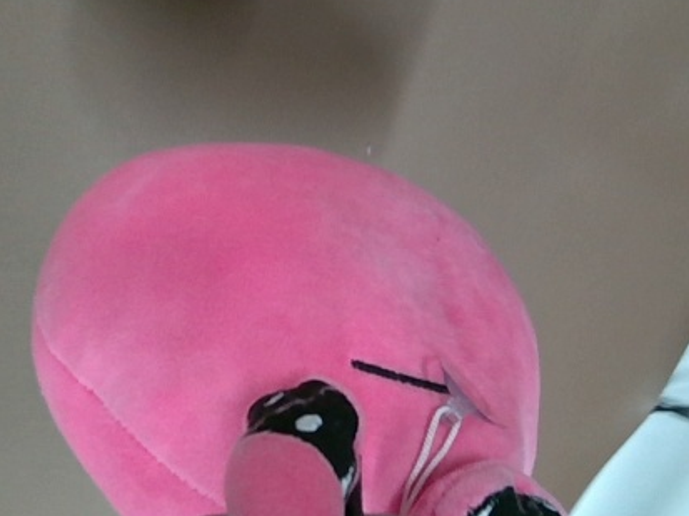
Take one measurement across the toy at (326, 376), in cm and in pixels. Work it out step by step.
True size ≈ 14.4 cm
Edges: (67, 439), (531, 327)
Apparent size = √((531 - 67)² + (439 - 327)²) = 477 px
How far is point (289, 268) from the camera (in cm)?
18.4
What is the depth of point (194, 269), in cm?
18.4
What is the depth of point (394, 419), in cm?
16.1
